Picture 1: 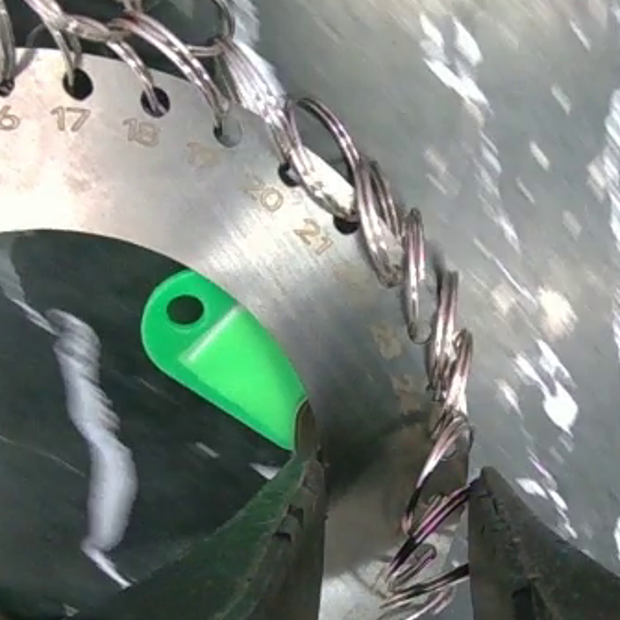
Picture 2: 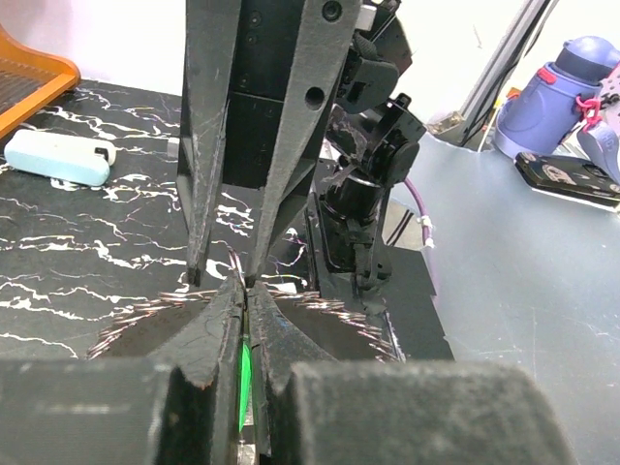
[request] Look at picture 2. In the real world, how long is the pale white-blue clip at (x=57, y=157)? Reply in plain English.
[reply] I'd put the pale white-blue clip at (x=57, y=157) at 0.108 m.
